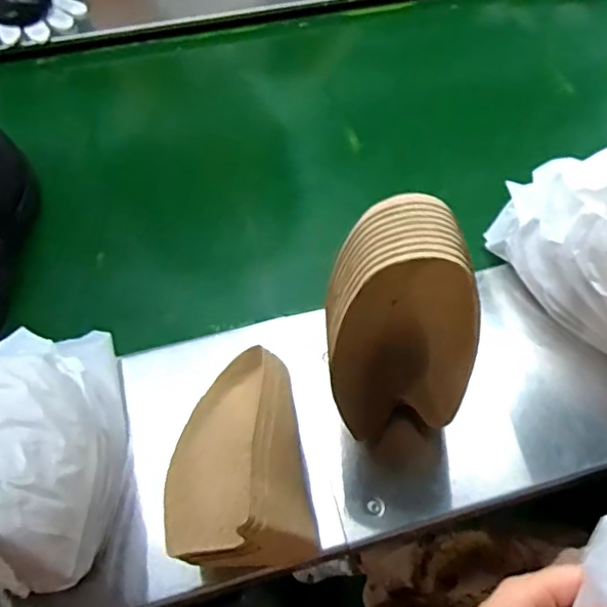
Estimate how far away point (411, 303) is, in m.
0.428
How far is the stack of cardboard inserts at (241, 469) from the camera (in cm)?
48.2
